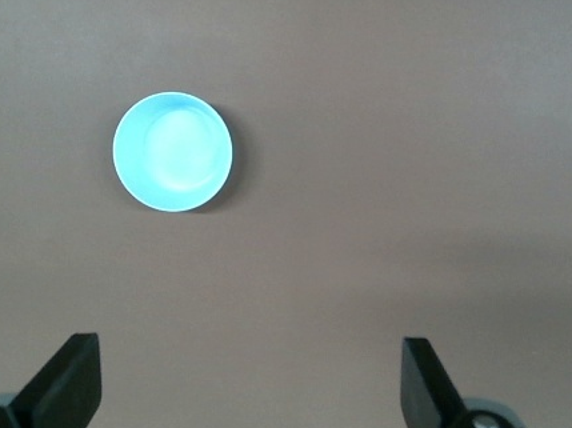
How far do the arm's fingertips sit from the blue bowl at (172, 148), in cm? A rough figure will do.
42
